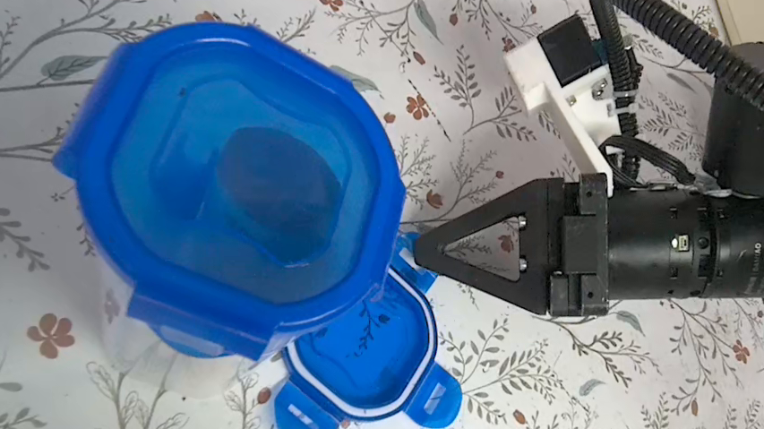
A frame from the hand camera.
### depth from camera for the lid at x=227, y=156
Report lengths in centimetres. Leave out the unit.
17.1

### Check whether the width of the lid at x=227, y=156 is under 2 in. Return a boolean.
False

